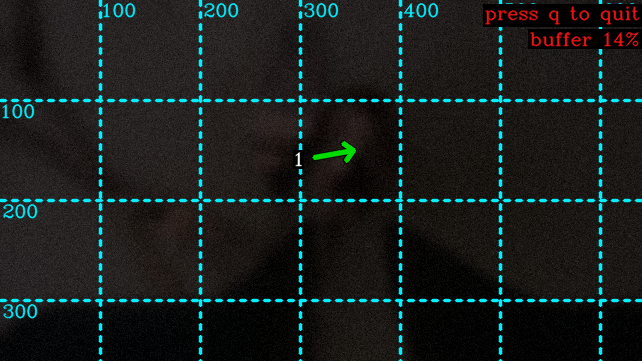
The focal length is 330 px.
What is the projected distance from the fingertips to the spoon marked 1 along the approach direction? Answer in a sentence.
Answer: Ignoring sideways offset, the spoon marked 1 is ahead of the fingertips along the gripper's pointing direction by 3.0 cm.
